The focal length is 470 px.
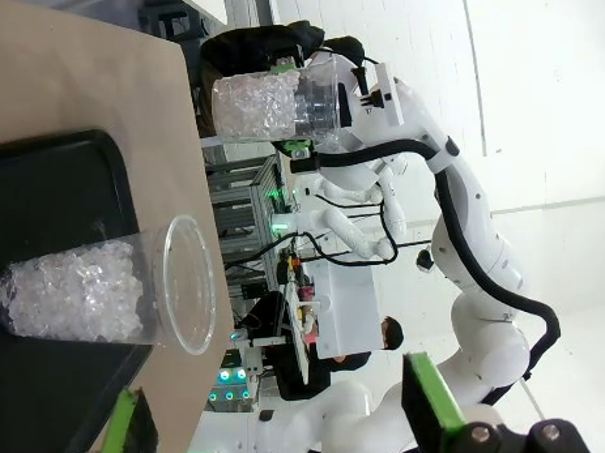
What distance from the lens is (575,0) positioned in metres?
3.510

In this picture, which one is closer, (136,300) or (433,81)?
(136,300)

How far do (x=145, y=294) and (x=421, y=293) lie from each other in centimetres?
427.1

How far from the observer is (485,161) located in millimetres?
3985

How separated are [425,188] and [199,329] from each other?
401.9 cm

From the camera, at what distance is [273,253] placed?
257.8cm

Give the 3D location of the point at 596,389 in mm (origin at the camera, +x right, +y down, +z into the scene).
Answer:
(2397, 1264, 3127)

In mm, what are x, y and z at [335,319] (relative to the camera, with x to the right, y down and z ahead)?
(190, 528, 2644)

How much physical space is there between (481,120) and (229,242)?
259.4 cm

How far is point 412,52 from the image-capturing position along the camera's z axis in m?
3.795

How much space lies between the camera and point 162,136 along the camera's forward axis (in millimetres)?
690

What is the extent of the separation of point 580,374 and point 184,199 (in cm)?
383.2

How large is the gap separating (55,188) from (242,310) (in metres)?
2.775

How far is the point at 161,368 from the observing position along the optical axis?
59.0 centimetres

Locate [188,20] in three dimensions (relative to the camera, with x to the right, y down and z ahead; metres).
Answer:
(-0.751, -1.414, 2.931)

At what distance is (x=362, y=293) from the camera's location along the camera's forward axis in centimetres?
266.7

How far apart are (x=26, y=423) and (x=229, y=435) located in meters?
0.596

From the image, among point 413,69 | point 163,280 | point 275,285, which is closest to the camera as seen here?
point 163,280

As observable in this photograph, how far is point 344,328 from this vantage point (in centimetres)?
261.5

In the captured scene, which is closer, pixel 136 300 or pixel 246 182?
pixel 136 300

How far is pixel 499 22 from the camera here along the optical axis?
3653 mm

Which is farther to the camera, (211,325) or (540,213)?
(540,213)

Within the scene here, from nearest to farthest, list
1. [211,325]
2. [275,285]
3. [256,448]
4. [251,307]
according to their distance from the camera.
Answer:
[211,325]
[256,448]
[275,285]
[251,307]
